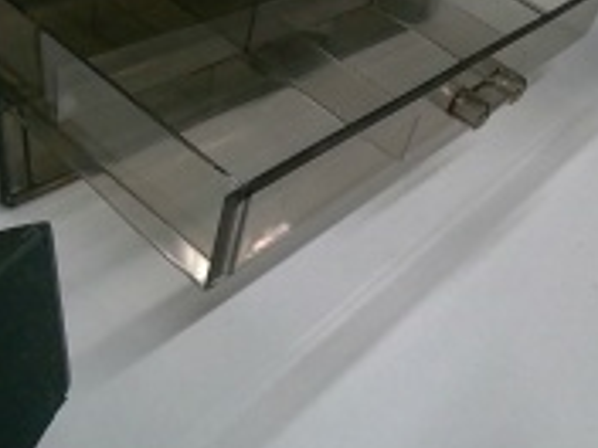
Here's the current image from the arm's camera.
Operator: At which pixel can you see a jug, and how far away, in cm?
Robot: The camera can't see the jug from here.
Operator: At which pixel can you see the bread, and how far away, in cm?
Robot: I can't tell, because I don't see any bread.
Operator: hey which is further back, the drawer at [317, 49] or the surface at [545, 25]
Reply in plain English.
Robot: The drawer at [317, 49] is deeper.
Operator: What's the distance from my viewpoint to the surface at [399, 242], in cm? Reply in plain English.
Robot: Depth: 24.4 cm.
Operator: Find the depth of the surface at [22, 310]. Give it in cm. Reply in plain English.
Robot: Its depth is about 8.0 cm.
